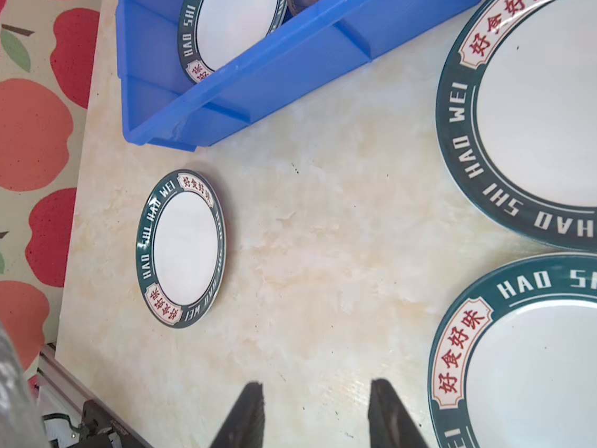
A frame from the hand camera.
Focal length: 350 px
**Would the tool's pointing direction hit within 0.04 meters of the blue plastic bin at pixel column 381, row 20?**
Nope.

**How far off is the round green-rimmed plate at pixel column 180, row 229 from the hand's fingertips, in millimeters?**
398

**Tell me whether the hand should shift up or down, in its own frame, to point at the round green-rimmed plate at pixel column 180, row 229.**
down

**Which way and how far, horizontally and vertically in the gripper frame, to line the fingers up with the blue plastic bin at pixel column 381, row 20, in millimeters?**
right 53 / up 80

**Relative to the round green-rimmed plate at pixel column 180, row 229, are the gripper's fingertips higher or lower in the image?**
Lower.

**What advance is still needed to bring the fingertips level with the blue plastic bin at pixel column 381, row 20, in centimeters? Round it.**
23

